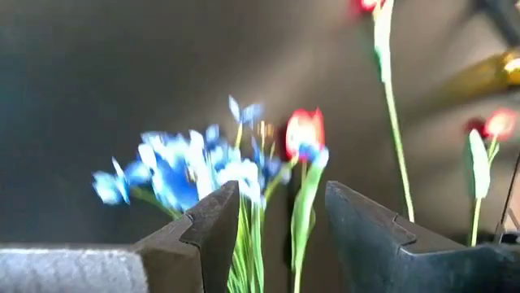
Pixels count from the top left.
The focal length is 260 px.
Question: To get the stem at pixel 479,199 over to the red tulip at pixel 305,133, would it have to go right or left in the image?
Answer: left

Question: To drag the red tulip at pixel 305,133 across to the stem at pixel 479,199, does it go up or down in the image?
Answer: down

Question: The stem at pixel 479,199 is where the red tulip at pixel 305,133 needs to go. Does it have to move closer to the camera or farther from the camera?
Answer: farther

